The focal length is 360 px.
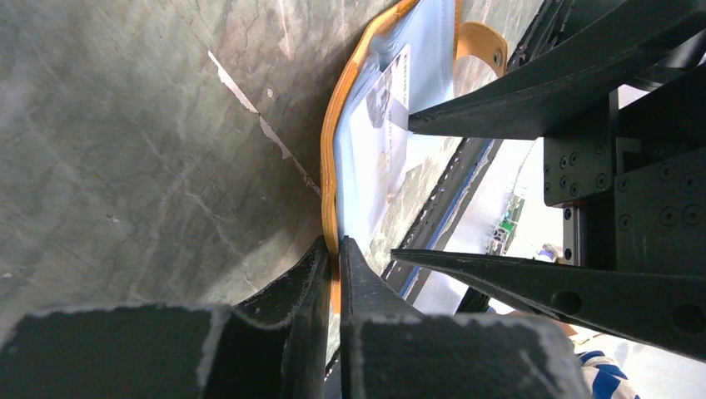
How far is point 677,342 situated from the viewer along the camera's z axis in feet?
0.311

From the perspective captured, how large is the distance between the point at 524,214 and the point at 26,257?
1048 mm

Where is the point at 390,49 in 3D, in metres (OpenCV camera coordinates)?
(0.016, -0.062, 0.146)

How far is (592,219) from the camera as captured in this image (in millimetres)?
169

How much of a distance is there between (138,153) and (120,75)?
19 millimetres

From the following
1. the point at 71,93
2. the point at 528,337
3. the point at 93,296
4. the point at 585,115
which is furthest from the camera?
the point at 585,115

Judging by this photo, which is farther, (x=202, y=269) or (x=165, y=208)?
(x=202, y=269)

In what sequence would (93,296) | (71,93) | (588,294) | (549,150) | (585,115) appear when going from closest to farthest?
(71,93) → (93,296) → (588,294) → (585,115) → (549,150)

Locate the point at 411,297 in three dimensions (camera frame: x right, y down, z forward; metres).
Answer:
(0.061, 0.097, 0.366)

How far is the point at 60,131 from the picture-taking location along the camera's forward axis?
0.247 feet

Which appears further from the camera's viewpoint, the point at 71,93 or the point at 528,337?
the point at 71,93

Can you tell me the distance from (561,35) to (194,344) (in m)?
0.478

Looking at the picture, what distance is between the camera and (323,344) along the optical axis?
10.7 centimetres

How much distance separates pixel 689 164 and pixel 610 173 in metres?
0.032

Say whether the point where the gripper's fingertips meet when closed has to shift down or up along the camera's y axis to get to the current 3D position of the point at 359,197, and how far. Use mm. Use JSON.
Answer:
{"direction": "up", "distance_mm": 19}

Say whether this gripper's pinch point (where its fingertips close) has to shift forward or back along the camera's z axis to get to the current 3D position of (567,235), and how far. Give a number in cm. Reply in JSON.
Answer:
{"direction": "forward", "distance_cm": 2.8}

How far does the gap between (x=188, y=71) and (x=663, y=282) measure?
14.3 centimetres

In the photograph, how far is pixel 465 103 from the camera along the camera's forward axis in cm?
16.4

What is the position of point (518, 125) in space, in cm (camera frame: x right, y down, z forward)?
(8.2, -3.8, 17.7)

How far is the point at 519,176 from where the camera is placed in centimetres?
73.1

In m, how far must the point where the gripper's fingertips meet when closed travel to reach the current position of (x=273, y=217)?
0.028

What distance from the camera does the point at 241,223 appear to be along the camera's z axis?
13.1 centimetres

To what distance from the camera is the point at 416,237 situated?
31.2 centimetres

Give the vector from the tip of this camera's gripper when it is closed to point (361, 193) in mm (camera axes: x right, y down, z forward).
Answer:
(10, -21, 10)

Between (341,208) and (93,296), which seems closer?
(93,296)

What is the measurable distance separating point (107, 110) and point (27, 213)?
2.8 centimetres

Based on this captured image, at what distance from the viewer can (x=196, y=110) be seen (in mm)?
99
